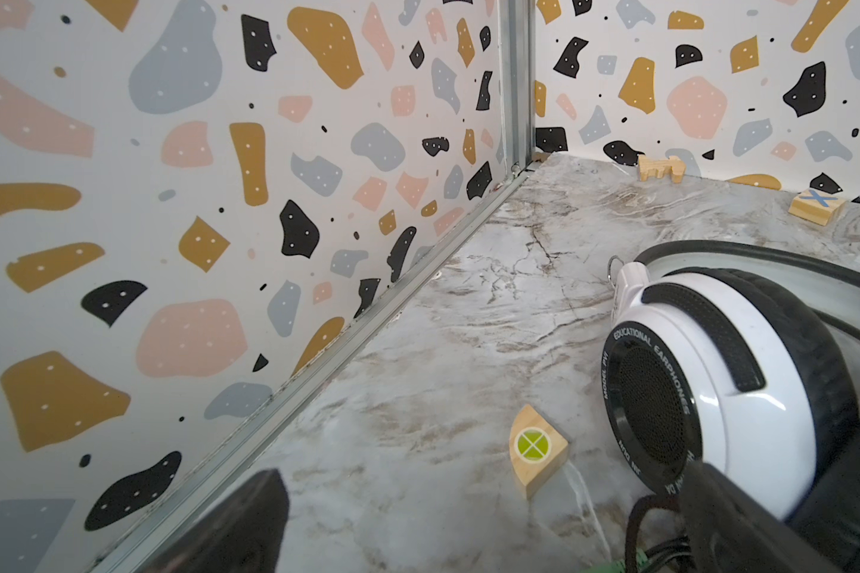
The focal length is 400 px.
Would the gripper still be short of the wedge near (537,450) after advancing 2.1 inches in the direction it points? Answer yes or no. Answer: Yes.
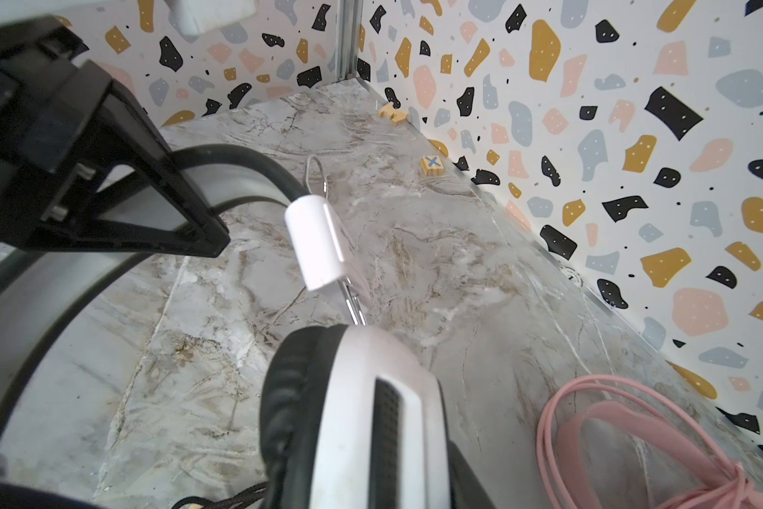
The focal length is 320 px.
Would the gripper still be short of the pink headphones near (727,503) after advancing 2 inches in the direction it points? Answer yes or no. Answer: Yes.
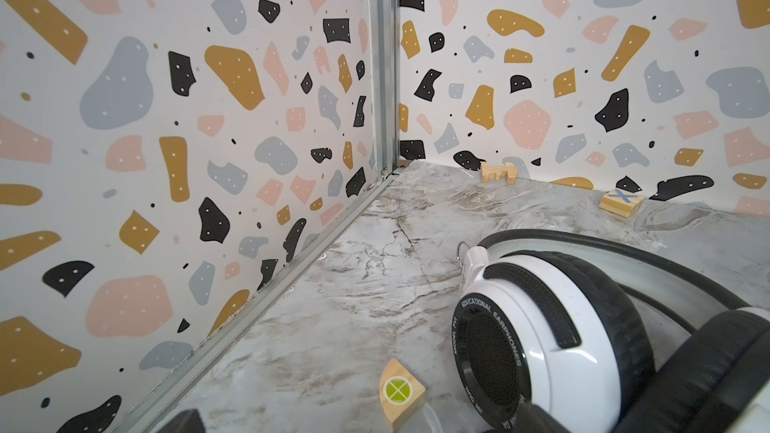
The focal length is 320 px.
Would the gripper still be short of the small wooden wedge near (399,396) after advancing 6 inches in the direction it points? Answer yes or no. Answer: No.
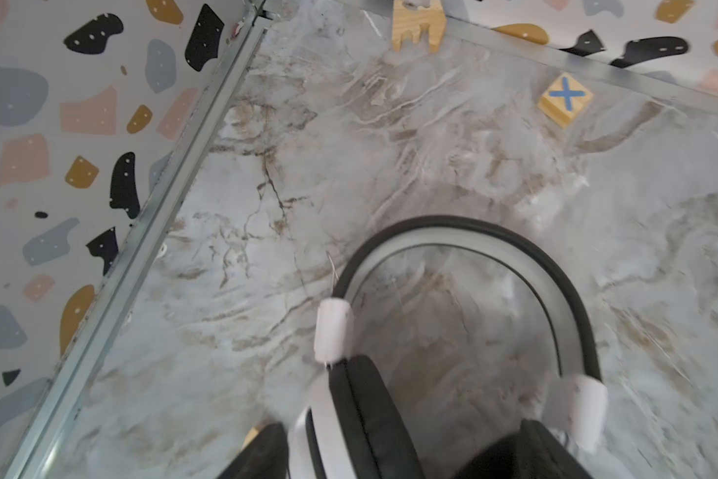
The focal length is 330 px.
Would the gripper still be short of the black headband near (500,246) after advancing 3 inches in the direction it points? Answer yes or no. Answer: Yes.
